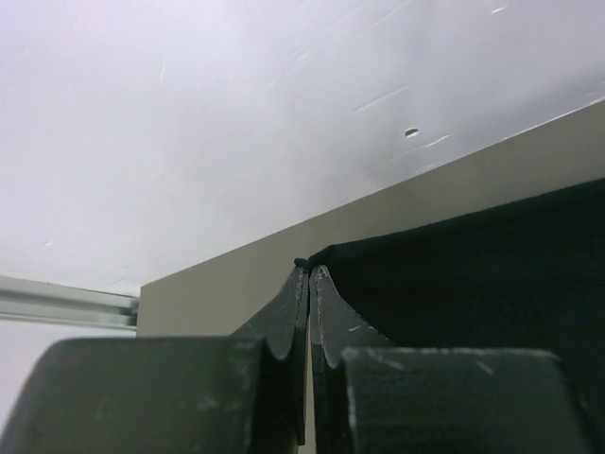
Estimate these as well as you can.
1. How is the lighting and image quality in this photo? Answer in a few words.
Dim and slightly soft
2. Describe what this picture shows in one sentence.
Two dark gripper fingers meet at the edge of a dark piece of fabric, with a scuffed pale panel and a plain grey-beige surface behind them.
3. Which is closer to where the photo was taken from, the point at (190, 238) or the point at (466, 72)?
the point at (466, 72)
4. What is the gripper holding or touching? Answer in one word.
Cloth
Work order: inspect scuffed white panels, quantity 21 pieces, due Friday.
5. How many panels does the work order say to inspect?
The work order says to inspect 21 pieces.
